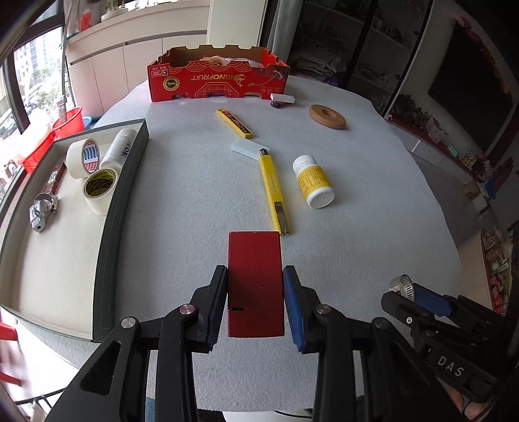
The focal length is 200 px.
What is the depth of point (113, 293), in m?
0.142
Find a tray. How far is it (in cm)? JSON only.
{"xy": [110, 227], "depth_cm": 15.1}
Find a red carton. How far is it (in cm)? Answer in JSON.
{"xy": [218, 79], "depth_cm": 32.4}
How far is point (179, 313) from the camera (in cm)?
7.5
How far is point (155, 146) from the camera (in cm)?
25.5
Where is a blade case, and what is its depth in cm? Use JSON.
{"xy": [234, 123], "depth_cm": 29.2}
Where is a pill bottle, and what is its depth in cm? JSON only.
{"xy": [313, 181], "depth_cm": 21.2}
